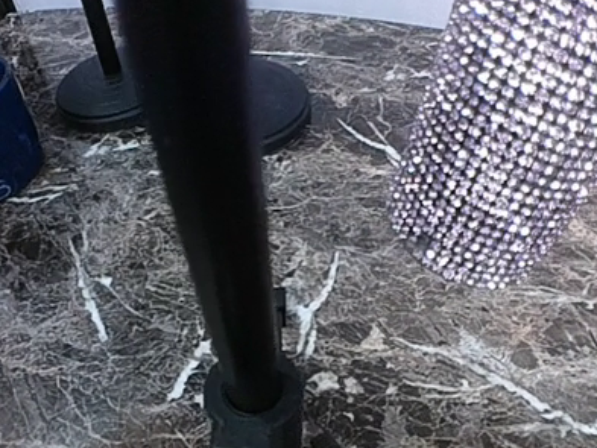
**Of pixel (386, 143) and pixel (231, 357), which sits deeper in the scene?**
pixel (386, 143)

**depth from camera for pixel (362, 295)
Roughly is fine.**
0.29 metres or so.

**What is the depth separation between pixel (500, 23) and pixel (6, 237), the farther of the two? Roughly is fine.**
Pixel (6, 237) is 0.25 metres farther back.

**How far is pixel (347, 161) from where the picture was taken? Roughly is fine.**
Maybe 0.36 metres.

